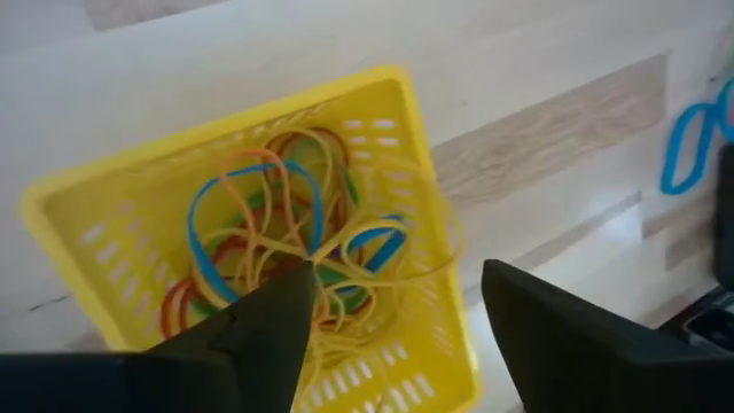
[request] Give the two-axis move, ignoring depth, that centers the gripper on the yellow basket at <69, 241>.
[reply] Left by 3.6 inches / up by 0.5 inches
